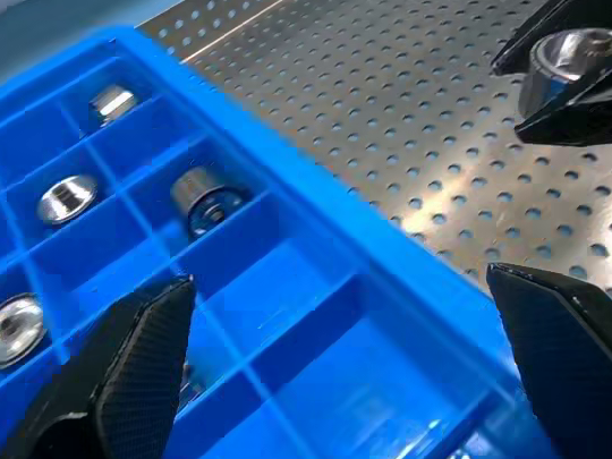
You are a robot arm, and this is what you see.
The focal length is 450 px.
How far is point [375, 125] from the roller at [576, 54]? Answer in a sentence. distance from point [375, 125] to the roller at [576, 54] is roughly 142 mm
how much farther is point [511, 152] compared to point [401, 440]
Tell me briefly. The extra depth of point [511, 152] over point [401, 440] is 91 mm.
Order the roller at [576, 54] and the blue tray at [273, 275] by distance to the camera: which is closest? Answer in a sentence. From the camera's viewpoint, the closer of the roller at [576, 54] and the blue tray at [273, 275] is the roller.
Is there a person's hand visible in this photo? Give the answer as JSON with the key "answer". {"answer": "no"}
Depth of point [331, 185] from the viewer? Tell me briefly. Point [331, 185] has a depth from the camera of 166 mm.
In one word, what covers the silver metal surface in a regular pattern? Holes
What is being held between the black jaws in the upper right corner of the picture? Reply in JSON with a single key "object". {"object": "a shiny silver cylindrical metal part"}
